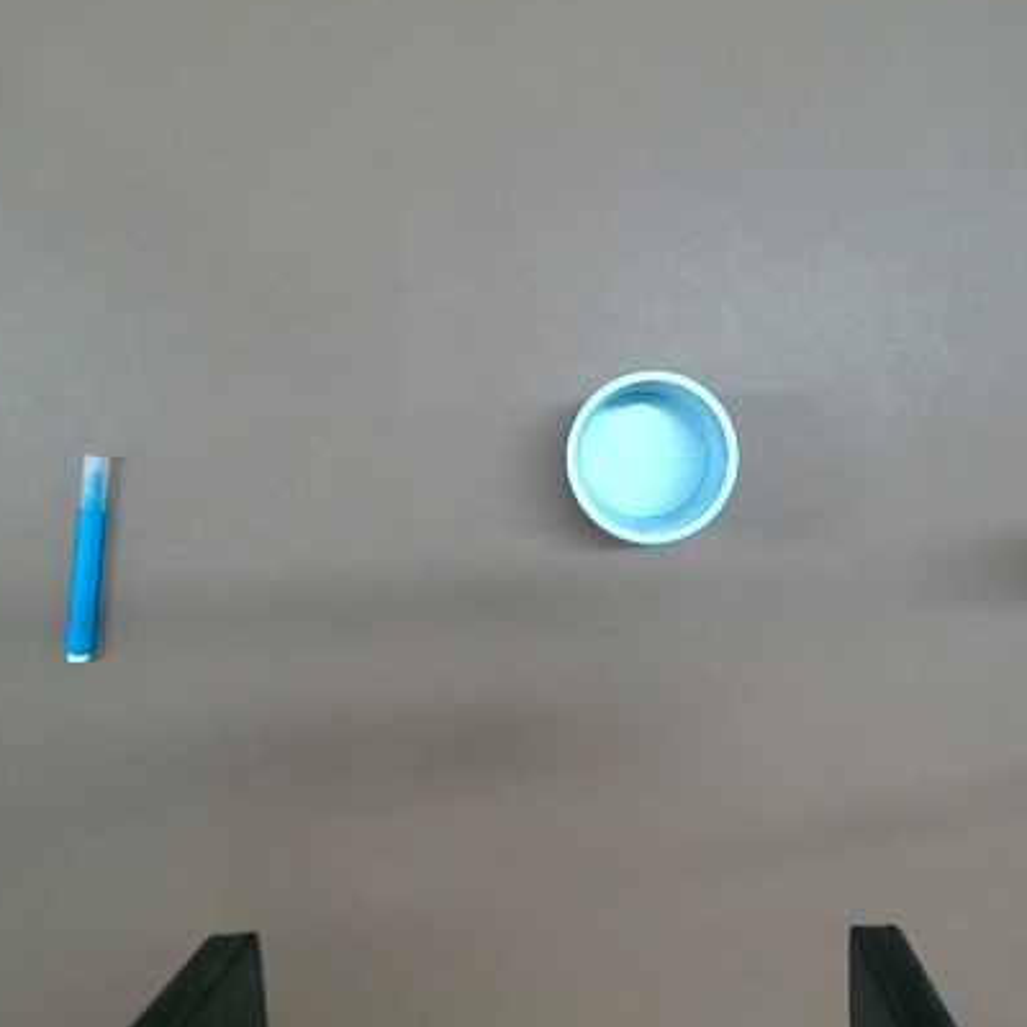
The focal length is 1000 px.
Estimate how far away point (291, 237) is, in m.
0.596
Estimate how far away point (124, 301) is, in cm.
60.2
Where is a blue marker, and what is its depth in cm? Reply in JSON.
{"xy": [96, 466], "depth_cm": 61.2}
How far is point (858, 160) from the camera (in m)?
0.588
